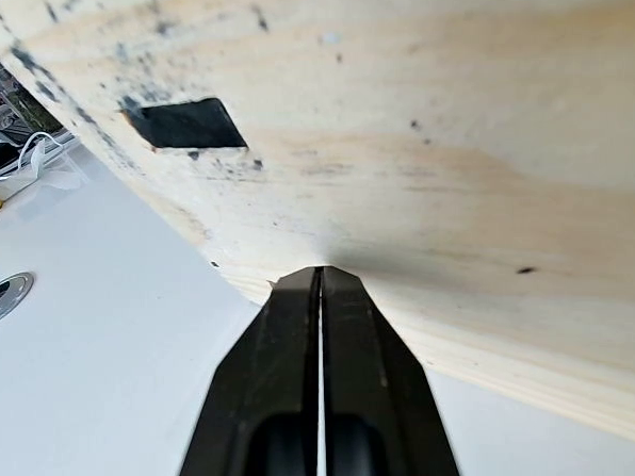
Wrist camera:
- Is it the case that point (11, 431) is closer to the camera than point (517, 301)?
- nope
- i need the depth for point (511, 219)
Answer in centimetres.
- Point (511, 219) sits about 5.9 centimeters away.
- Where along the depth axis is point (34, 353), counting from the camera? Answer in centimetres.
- Maybe 19.7 centimeters.
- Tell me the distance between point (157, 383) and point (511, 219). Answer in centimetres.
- I get 16.7 centimeters.
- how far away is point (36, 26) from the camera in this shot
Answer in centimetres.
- 7.7 centimeters.
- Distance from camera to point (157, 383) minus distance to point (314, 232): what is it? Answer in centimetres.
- Point (157, 383) sits 6.7 centimeters further back.
